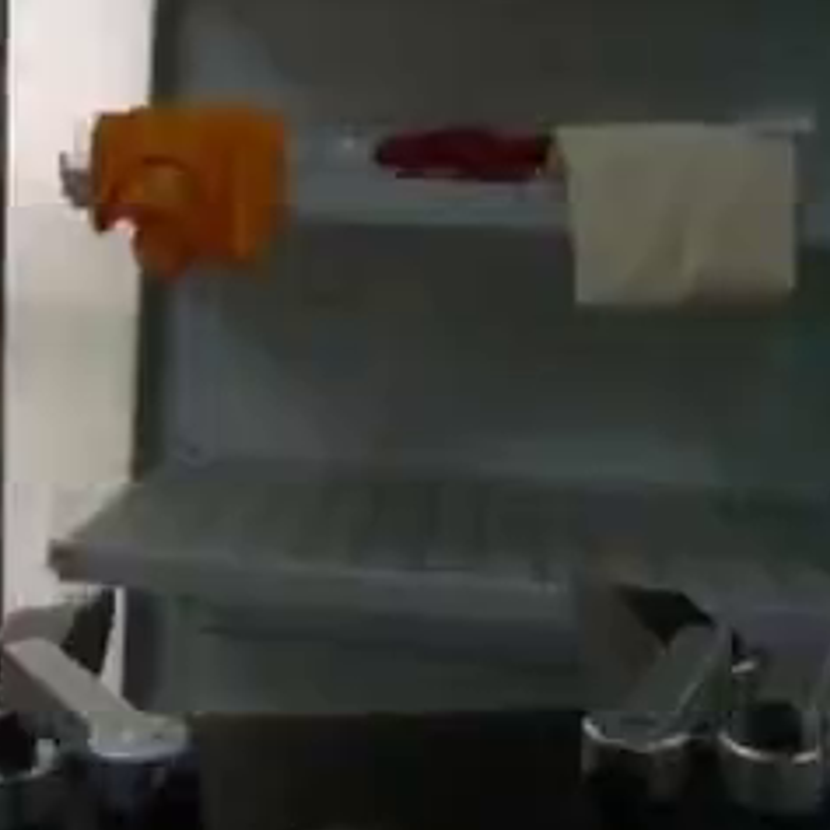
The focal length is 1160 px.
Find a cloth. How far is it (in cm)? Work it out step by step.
Position in the image: (681, 187)
Endpoints: (569, 213), (793, 213)
Size in the image = 793 - 569 = 224 px
True size ≈ 19.2 cm
Distance = focal length · true size / size in the image = 1160 · 19.2 / 224 = 99.4 cm
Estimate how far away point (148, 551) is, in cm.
112.7
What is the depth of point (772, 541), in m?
1.231
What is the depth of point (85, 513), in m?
1.267
